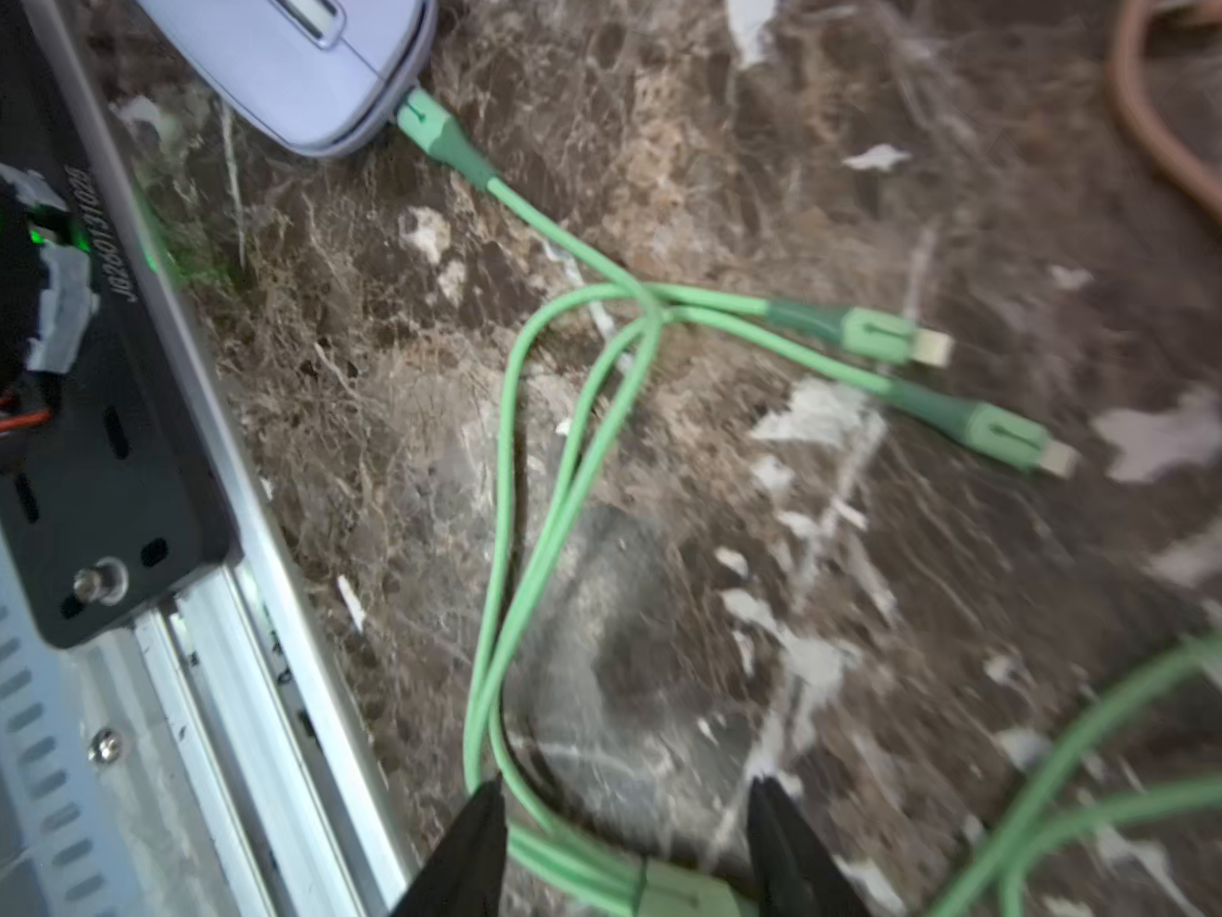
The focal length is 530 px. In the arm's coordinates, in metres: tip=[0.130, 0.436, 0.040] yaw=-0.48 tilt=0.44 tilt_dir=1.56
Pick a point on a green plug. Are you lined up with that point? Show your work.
Green plug: pixel (437, 135)
Spot straight below the gripper: (655, 659)
Error right in the image ≈ -0.059 m
Error up in the image ≈ 0.124 m
Image right, in the arm's axes = (cos(yaw), sin(yaw)) = (cos(-0.48), sin(-0.48)) = (0.887, -0.462)
Image up, in the arm's axes = (-sin(yaw), cos(yaw)) = (0.462, 0.887)
Move = error right * image right + error up * image up = -0.059 * (0.887, -0.462) + 0.124 * (0.462, 0.887) = (0.005, 0.137) m
Target = tip + move = (0.130, 0.436) + (0.005, 0.137) = (0.135, 0.573) m
Length of the move = sqrt(0.005^2 + 0.137^2) = 0.137 m
Lined up (within 0.02 m)? 0.137 >= 0.02, so no
